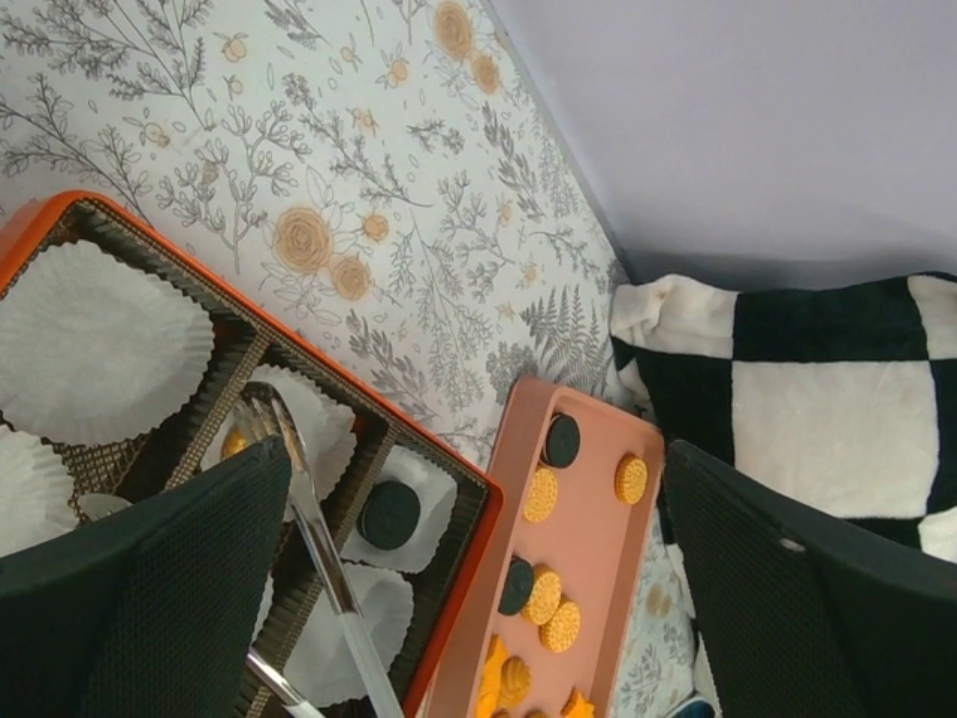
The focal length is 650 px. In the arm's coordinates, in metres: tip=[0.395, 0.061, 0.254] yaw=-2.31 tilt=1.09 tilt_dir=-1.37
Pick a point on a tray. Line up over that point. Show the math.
Tray: pixel (151, 467)
Spot straight below the gripper: (112, 381)
Gap right in the picture ≈ 0.011 m
Gap up in the picture ≈ -0.040 m
Picture right, in the arm's axes = (cos(yaw), sin(yaw)) = (cos(-2.31), sin(-2.31)) = (-0.674, -0.739)
Picture up, in the arm's axes = (-sin(yaw), cos(yaw)) = (0.739, -0.674)
Move = gap right × picture right + gap up × picture up = 0.011 × (-0.674, -0.739) + (-0.040) × (0.739, -0.674) = (-0.037, 0.019) m
Goal = tip + move = (0.395, 0.061) + (-0.037, 0.019) = (0.358, 0.080) m
Distance to move = √((-0.037)² + 0.019²) = 0.042 m
Lined up already (within 0.02 m)? 0.042 ≥ 0.02, so no
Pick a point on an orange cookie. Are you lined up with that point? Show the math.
Orange cookie: pixel (539, 609)
Spot straight below the gripper: (112, 381)
Gap right in the picture ≈ 0.318 m
Gap up in the picture ≈ -0.216 m
Picture right, in the arm's axes = (cos(yaw), sin(yaw)) = (cos(-2.31), sin(-2.31)) = (-0.674, -0.739)
Picture up, in the arm's axes = (-sin(yaw), cos(yaw)) = (0.739, -0.674)
Move = gap right × picture right + gap up × picture up = 0.318 × (-0.674, -0.739) + (-0.216) × (0.739, -0.674) = (-0.374, -0.089) m
Goal = tip + move = (0.395, 0.061) + (-0.374, -0.089) = (0.021, -0.028) m
Distance to move = √((-0.374)² + (-0.089)²) = 0.384 m
Lined up (within 0.02 m)? 0.384 ≥ 0.02, so no
